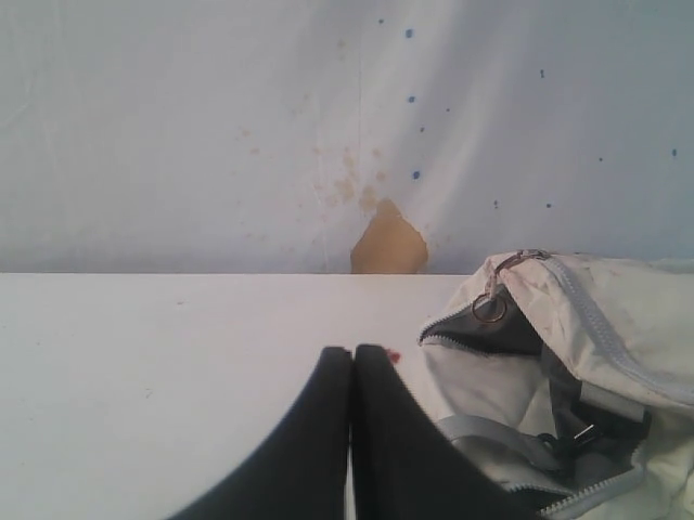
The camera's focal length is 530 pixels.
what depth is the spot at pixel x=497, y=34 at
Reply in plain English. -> Roughly 69.1 centimeters from the viewpoint.
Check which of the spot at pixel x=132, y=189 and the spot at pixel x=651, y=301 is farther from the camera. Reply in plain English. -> I'd go with the spot at pixel x=132, y=189.
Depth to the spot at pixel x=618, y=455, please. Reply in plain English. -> 35.6 centimeters or so.
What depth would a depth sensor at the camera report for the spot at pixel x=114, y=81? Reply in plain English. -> It's about 74.1 centimeters away.
